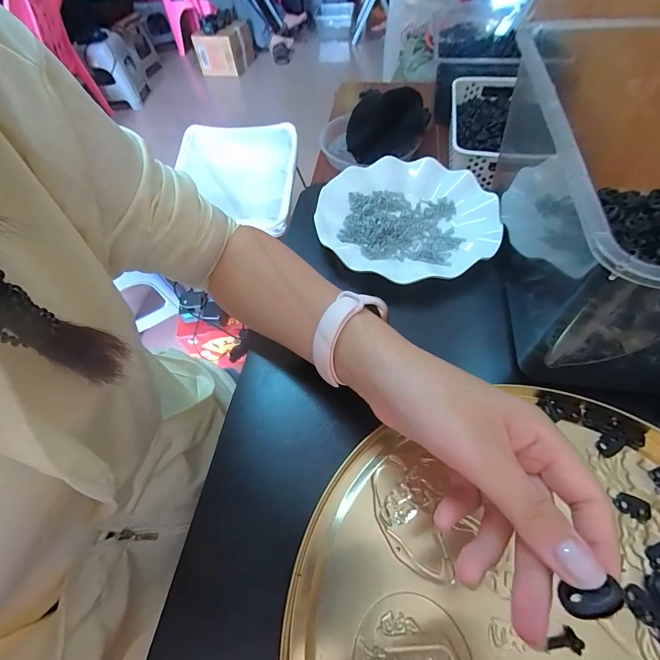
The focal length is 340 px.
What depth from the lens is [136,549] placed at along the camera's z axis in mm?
304

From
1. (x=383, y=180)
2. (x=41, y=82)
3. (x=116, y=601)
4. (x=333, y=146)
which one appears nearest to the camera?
(x=41, y=82)

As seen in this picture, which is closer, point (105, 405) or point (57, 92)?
point (57, 92)

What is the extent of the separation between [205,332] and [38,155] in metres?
0.864

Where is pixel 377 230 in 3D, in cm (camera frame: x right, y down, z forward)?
(4.9, -10.2, 35.2)

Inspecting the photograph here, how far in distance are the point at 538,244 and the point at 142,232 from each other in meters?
0.340

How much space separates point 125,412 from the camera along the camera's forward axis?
0.235 metres

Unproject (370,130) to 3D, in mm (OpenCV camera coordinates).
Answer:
(94, -468, 803)

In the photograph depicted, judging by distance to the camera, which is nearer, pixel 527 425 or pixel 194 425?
pixel 527 425

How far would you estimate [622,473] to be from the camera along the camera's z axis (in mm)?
229

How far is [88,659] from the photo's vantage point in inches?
9.49

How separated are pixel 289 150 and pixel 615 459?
4.087 ft

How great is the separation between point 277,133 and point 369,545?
4.236ft

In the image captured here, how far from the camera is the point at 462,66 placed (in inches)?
32.26

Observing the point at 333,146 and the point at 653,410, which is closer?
the point at 653,410

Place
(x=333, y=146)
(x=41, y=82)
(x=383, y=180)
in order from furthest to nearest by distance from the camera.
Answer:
1. (x=333, y=146)
2. (x=383, y=180)
3. (x=41, y=82)

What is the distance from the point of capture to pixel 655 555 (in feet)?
0.664

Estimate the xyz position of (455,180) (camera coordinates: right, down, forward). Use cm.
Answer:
(14.2, -16.8, 38.5)

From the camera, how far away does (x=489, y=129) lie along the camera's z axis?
0.696m

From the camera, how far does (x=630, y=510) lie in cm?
21.6

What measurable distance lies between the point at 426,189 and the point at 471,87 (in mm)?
610

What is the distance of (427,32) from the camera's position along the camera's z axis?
4.243ft

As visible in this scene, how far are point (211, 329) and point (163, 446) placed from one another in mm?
694
